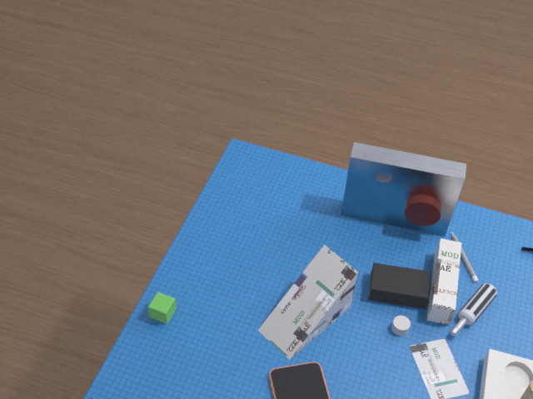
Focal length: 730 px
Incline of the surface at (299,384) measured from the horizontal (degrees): 0
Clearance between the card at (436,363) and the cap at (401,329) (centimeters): 2
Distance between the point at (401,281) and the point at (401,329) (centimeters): 7
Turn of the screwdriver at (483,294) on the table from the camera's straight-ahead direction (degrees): 39
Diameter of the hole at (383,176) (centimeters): 3
